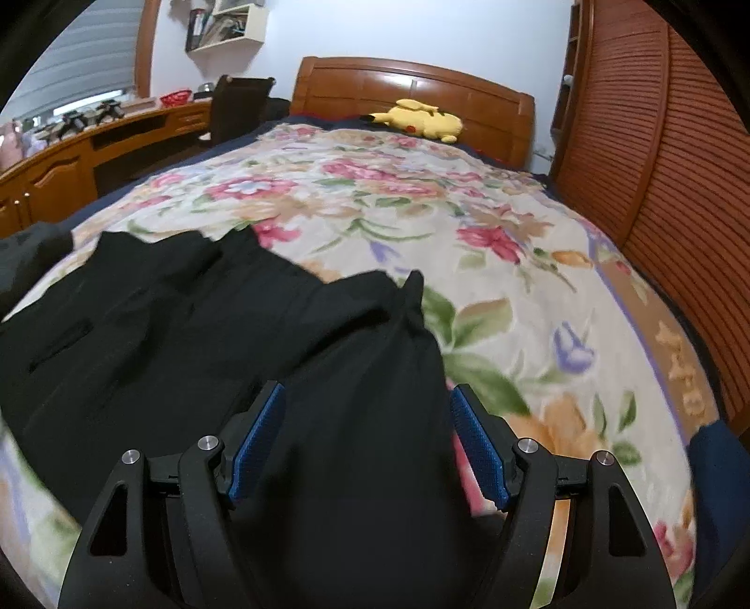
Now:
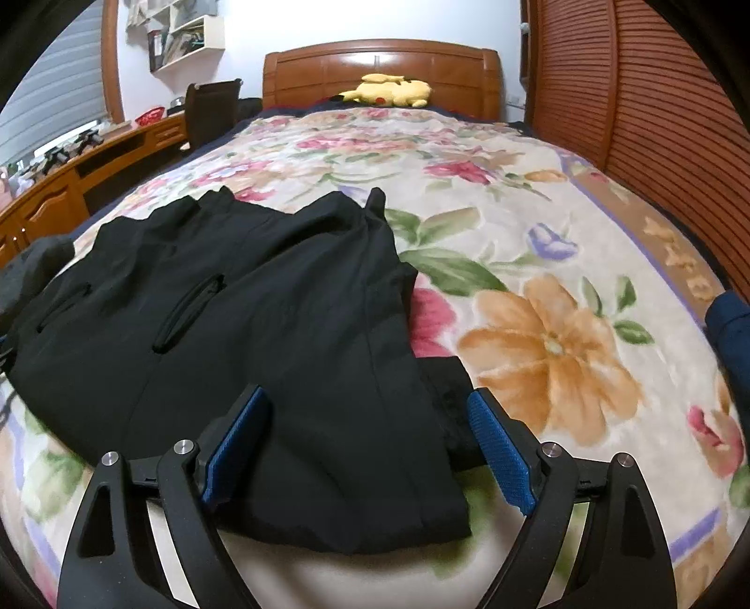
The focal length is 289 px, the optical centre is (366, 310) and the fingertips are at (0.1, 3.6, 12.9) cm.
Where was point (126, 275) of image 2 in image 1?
[138, 341]
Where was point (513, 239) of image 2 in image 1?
[540, 346]
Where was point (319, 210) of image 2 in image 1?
[360, 299]
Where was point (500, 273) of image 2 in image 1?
[526, 394]
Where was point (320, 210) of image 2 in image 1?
[361, 299]
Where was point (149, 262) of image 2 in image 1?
[163, 322]
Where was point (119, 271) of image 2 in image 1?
[128, 324]
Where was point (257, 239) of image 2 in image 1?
[293, 325]
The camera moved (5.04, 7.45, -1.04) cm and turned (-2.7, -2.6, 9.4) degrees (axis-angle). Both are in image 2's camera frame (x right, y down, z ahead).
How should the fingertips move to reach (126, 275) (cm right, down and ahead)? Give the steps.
Match in image 1: (138, 341)
Lens distortion: too large to triangulate
Estimated depth ≈ 18.9 cm
Right of the camera ≈ -21.3 cm
Down from the camera ≈ -3.1 cm
Offset = (right, down, depth) - fingertips = (-21.3, -3.1, 18.9) - (0.1, 3.6, 12.9) = (-21.4, -6.7, 6.0) cm
Would the fingertips close on that exact spot? no
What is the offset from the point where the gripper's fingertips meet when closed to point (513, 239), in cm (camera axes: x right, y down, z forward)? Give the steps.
Match in image 1: (540, 346)
Lens distortion: too large to triangulate
Estimated depth ≈ 28.9 cm
Right of the camera ≈ 16.5 cm
Down from the camera ≈ -8.1 cm
Offset = (right, down, depth) - fingertips = (16.5, -8.1, 28.9) - (0.1, 3.6, 12.9) = (16.4, -11.7, 16.0) cm
Would the fingertips close on that exact spot? no
